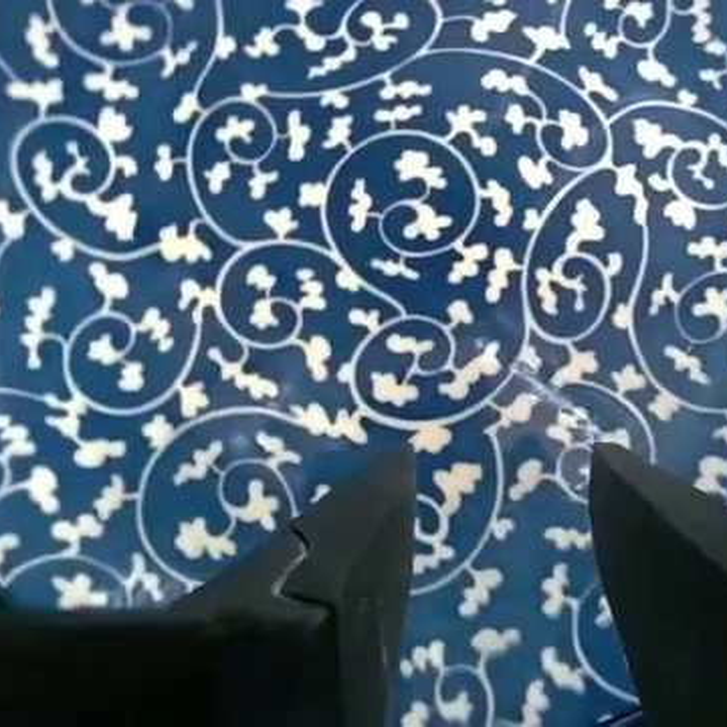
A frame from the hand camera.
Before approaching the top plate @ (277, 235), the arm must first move 50 mm to the left and 31 mm up.
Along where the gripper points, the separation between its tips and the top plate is 45 mm.
